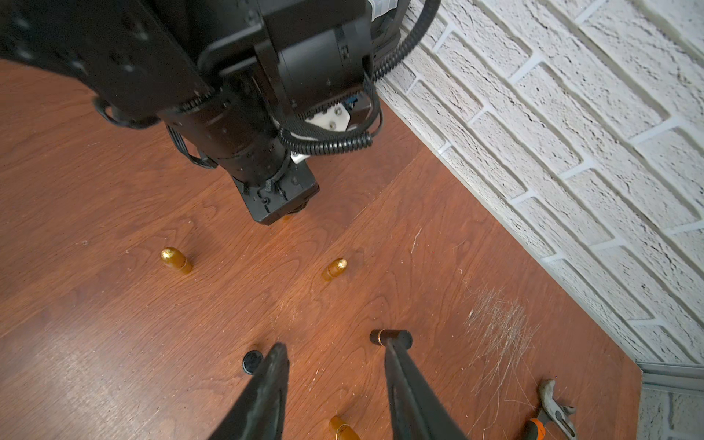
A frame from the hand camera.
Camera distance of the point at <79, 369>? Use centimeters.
25.6

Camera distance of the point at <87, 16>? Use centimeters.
8.0

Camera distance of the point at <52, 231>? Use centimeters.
28.8

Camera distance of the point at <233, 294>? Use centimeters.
32.1

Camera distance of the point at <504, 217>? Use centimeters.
53.1

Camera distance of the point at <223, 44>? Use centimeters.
10.8

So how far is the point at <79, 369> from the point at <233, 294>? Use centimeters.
15.6

